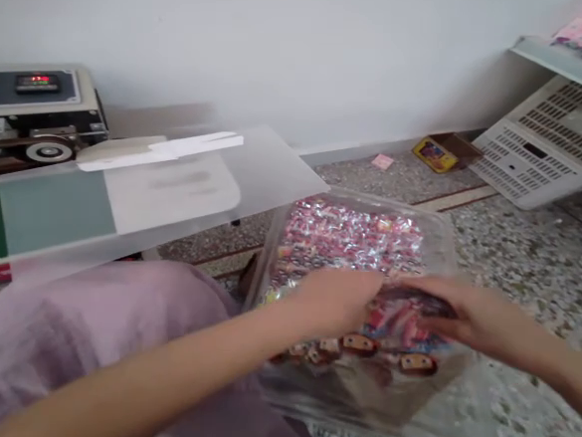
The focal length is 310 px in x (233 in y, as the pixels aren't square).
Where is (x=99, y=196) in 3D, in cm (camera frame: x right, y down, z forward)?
(-24.7, -3.7, 38.6)

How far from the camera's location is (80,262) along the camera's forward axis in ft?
1.132

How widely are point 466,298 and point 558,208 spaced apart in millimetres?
1559

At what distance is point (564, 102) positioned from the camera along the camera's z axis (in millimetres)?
1053

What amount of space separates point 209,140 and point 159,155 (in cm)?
8.4

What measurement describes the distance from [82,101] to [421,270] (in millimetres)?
681

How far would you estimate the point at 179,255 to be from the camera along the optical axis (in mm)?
890

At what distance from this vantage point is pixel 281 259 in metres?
0.595

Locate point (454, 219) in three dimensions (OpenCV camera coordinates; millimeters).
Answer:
(617, -8, 1251)

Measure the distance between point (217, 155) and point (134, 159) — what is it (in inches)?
4.72

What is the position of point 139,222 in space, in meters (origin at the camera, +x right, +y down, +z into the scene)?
(-0.185, 0.006, 0.378)

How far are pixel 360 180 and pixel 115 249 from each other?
1.022m

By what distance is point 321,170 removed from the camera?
120.7cm

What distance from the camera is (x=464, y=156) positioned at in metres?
1.392

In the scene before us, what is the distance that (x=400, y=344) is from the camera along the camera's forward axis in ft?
1.471

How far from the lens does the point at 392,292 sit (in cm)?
38.6

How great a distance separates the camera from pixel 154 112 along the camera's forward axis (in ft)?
2.228

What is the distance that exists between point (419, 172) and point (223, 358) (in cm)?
130.6
